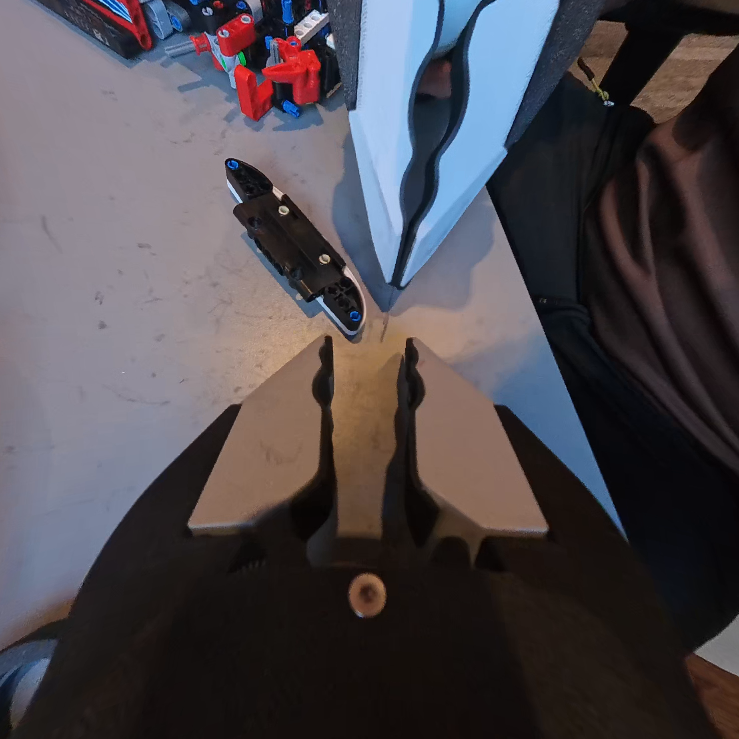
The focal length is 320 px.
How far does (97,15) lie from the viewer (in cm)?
17.3

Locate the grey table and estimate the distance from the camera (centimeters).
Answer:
(111, 318), 14.5 centimeters

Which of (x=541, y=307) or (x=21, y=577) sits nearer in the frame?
(x=21, y=577)

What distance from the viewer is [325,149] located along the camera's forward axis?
0.612 ft

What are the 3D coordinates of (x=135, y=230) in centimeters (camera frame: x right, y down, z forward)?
(-11.3, -6.7, 15.7)

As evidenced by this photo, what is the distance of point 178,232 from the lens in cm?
16.0

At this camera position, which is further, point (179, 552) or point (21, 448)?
point (21, 448)

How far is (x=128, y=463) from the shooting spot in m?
0.131

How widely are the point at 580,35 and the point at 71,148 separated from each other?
0.742ft

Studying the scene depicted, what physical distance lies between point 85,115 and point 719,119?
1.261 feet

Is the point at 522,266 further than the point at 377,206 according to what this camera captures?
Yes

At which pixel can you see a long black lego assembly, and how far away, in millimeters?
(294, 243), 153 millimeters

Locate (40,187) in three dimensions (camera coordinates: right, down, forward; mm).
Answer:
(-157, -87, 156)

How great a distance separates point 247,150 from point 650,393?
329 millimetres

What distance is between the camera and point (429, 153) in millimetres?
196

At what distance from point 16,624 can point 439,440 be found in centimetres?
16.1

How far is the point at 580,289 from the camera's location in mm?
288

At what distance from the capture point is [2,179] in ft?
0.505

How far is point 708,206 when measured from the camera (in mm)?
207
